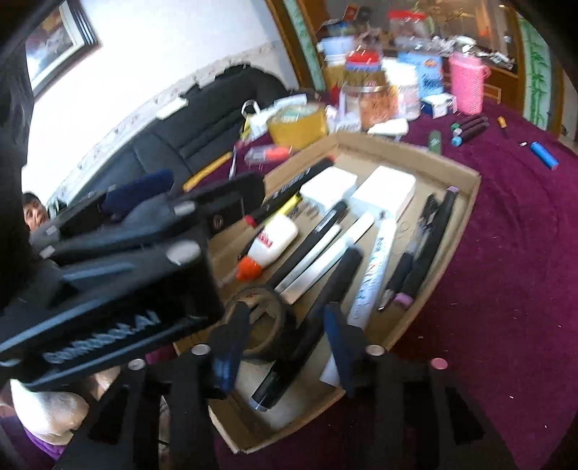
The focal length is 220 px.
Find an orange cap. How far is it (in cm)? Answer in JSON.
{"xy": [247, 268], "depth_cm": 19.9}
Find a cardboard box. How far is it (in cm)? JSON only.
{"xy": [247, 430], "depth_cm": 11.5}
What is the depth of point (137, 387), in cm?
5.2
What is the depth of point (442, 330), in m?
0.13
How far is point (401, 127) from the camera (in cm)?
27.4
